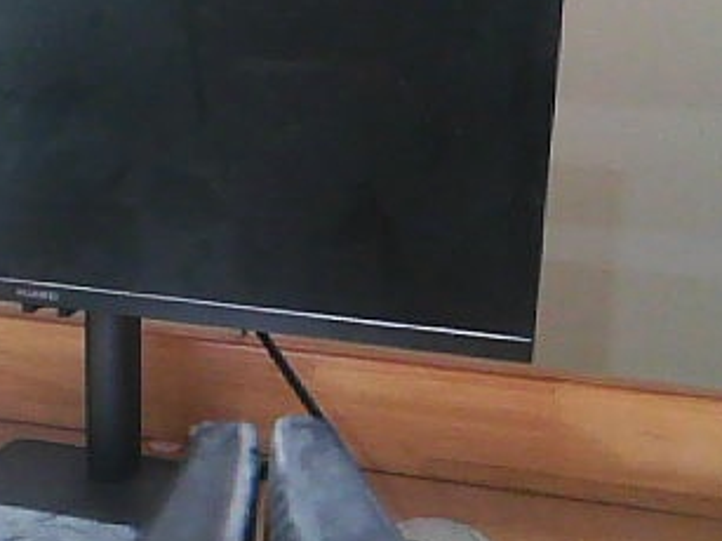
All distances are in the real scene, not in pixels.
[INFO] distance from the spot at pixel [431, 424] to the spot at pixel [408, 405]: 0.8 in
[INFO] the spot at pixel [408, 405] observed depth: 30.6 in
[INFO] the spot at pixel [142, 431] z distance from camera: 31.5 in
